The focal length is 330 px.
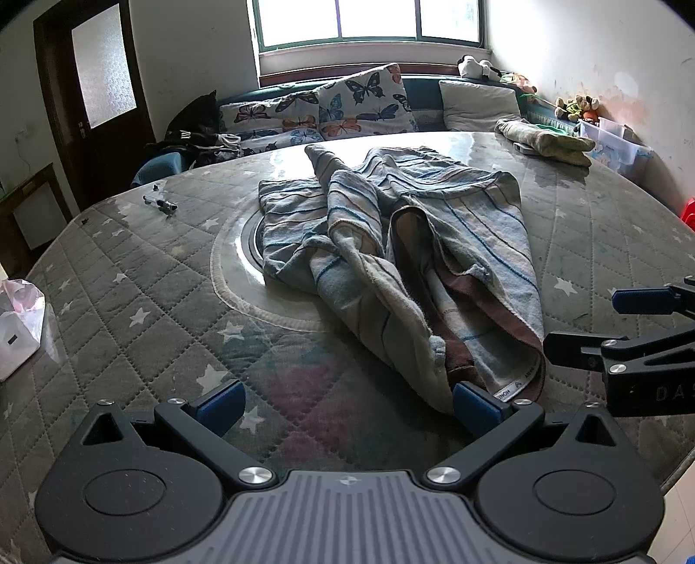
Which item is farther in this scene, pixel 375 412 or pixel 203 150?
pixel 203 150

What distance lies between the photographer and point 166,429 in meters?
0.077

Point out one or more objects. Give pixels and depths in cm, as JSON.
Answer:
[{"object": "table", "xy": [130, 277], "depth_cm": 30.2}]

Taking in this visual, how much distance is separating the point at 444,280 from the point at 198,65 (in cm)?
217.0

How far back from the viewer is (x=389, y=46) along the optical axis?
199.2 centimetres

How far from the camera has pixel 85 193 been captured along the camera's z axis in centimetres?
177.0

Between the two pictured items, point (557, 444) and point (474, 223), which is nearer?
point (557, 444)

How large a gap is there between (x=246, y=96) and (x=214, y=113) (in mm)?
228

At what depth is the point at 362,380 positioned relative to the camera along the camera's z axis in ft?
0.639

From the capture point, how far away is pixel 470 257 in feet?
0.762

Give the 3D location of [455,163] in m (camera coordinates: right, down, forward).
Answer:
(0.159, -0.218, 0.443)

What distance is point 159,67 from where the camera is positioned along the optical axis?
1.353 meters

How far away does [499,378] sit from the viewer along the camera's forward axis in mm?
180

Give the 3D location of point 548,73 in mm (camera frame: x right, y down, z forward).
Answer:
(1461, -1724, 1592)

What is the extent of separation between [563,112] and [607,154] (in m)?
0.526

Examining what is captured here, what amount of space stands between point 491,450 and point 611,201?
0.529m

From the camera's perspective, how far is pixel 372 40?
6.695 feet

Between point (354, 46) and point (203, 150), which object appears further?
point (354, 46)
